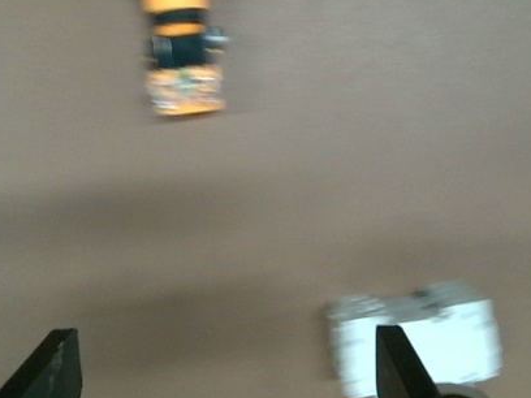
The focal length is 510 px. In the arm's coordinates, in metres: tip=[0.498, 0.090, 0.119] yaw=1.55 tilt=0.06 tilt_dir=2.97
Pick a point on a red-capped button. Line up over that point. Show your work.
Red-capped button: pixel (177, 34)
Going straight down, the gripper lands at: (237, 245)
Gap right in the image ≈ -0.027 m
Gap up in the image ≈ 0.115 m
Image right, in the arm's axes = (cos(yaw), sin(yaw)) = (cos(1.55), sin(1.55)) = (0.021, 1.000)
Image up, in the arm's axes = (-sin(yaw), cos(yaw)) = (-1.000, 0.021)
Move = gap right × image right + gap up × image up = -0.027 × (0.021, 1.000) + 0.115 × (-1.000, 0.021) = (-0.116, -0.025) m
Target = tip + move = (0.498, 0.090) + (-0.116, -0.025) = (0.382, 0.065) m
Distance to move = √((-0.116)² + (-0.025)²) = 0.119 m
Lined up to begin with (within 0.02 m)? 0.119 ≥ 0.02, so no
